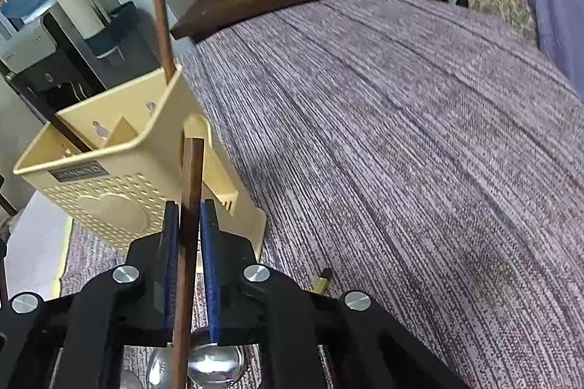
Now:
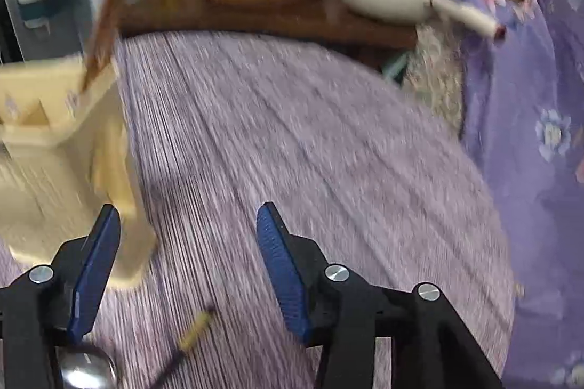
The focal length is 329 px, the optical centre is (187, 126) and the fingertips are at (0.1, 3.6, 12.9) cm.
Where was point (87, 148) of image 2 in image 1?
[176, 148]
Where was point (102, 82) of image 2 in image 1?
[172, 82]
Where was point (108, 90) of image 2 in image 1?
[175, 84]
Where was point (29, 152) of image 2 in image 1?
[120, 162]
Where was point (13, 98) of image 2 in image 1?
[101, 123]
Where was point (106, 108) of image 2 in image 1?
[182, 104]
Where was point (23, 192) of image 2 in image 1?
[130, 204]
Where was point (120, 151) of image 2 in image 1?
[208, 142]
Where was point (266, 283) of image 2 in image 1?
[376, 235]
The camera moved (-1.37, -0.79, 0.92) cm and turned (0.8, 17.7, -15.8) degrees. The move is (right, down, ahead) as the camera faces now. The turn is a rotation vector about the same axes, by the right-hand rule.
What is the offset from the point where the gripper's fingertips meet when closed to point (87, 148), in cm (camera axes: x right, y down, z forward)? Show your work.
In image 1: (176, 148)
Lens distortion: too large to triangulate
Depth ~ 15.4 cm
Right of the camera = (x - centre x) * depth / focal length = (87 - 187) * 15.4 / 329 = -4.7 cm
Down from the camera = (y - centre y) * depth / focal length = (148 - 126) * 15.4 / 329 = 1.0 cm
Offset = (right, down, depth) - fingertips = (-4.7, 1.0, 15.4) - (0.1, 3.6, 12.9) = (-4.8, -2.6, 2.5) cm
Between the fingers? no
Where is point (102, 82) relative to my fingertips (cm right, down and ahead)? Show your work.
In image 1: (172, 82)
Lens distortion: too large to triangulate
Depth ~ 16.5 cm
Right of the camera ~ -4.4 cm
Down from the camera ~ -2.3 cm
Offset = (right, down, depth) - fingertips = (-4.4, -2.3, 16.5) - (0.1, 3.6, 12.9) = (-4.5, -5.9, 3.6) cm
Between the fingers? no
